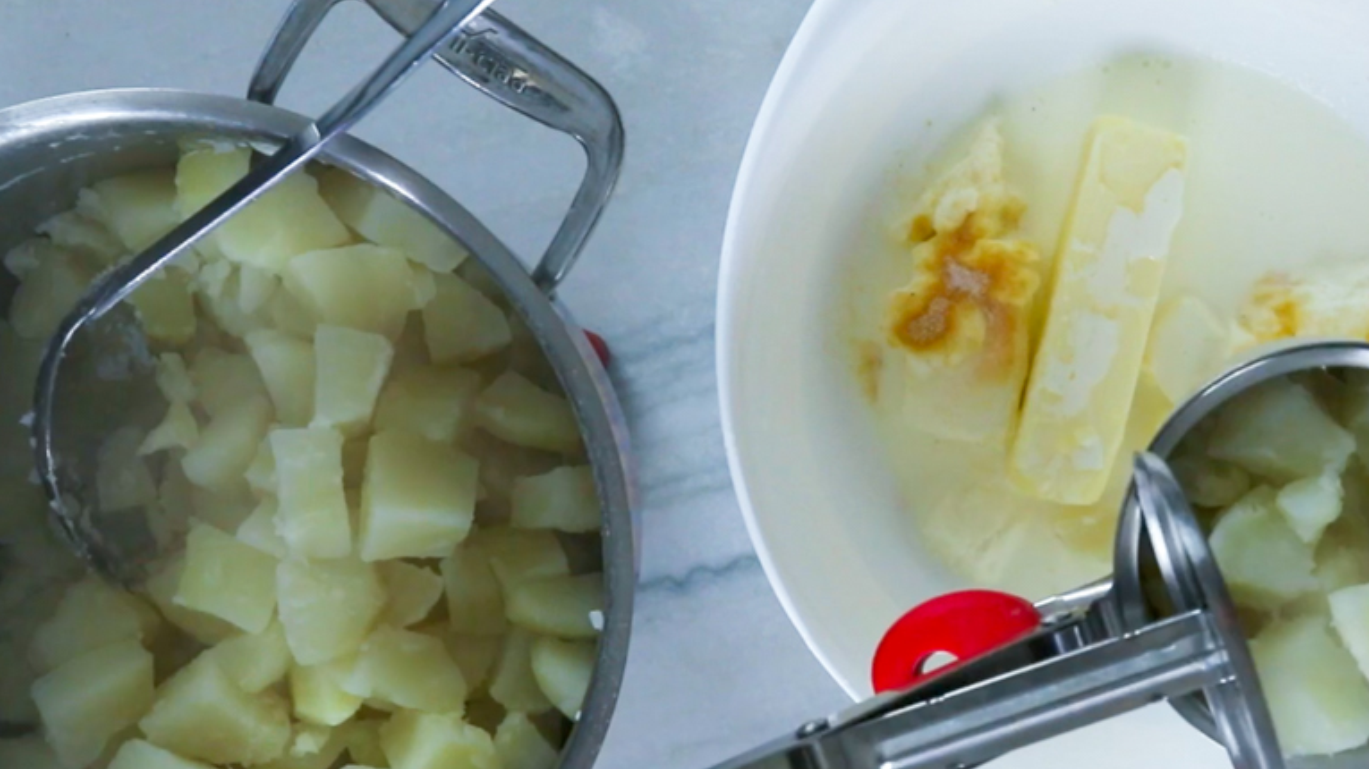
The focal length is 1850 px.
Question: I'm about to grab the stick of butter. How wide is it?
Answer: approximately 3.0cm

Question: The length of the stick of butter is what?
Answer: approximately 12.1cm

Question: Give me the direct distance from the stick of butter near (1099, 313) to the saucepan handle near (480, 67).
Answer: approximately 19.9cm

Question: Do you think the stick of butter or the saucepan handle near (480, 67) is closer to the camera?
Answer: the saucepan handle

